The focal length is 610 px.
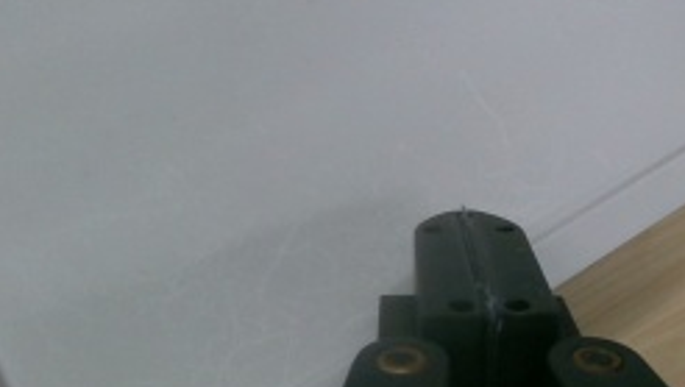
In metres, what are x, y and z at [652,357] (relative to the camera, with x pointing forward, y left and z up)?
(0.271, -0.148, -0.078)

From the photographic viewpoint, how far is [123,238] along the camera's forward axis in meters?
0.120

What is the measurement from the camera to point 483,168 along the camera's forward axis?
0.125 meters

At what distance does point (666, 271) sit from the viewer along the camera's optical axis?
28.4cm

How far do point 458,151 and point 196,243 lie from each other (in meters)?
0.056

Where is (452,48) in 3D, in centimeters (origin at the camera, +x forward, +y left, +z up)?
(13.4, -2.5, 3.2)

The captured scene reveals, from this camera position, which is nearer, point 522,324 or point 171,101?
point 522,324

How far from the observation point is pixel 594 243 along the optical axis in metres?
0.116

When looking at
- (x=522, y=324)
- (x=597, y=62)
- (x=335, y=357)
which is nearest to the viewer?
(x=522, y=324)

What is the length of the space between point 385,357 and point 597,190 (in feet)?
0.242

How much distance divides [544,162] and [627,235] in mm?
23

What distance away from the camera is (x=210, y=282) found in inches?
4.62

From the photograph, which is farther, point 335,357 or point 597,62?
point 597,62

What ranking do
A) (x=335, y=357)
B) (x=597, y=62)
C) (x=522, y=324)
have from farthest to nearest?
(x=597, y=62)
(x=335, y=357)
(x=522, y=324)

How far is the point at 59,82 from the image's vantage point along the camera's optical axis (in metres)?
0.132

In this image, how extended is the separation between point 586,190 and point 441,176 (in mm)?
31

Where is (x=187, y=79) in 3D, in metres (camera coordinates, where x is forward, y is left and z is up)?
(0.133, 0.032, 0.024)

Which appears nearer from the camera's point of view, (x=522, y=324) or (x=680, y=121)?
(x=522, y=324)

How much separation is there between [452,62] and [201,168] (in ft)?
0.190

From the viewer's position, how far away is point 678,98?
12.9cm

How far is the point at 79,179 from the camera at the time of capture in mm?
124

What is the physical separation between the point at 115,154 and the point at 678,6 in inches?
5.09

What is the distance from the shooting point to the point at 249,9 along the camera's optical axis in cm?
13.8
